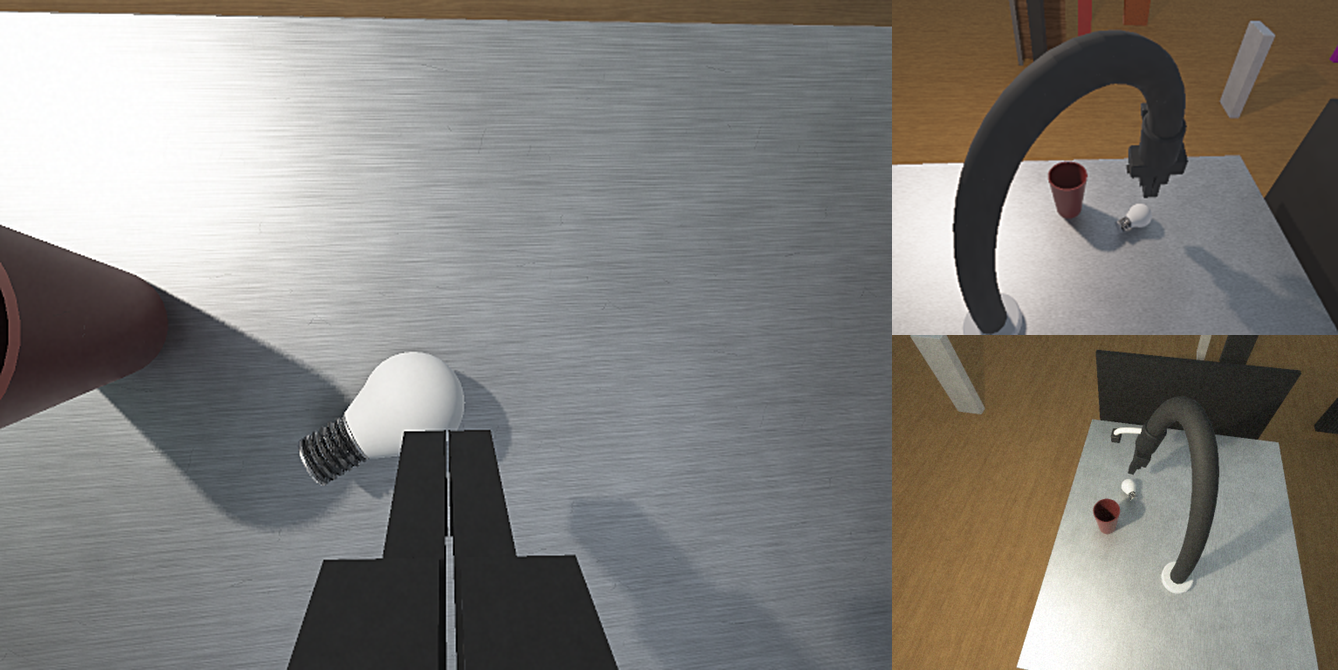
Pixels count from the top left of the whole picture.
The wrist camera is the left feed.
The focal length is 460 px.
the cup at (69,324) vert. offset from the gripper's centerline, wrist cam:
0.040 meters up
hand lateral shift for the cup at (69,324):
0.125 meters to the left
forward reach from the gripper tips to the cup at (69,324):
0.015 meters
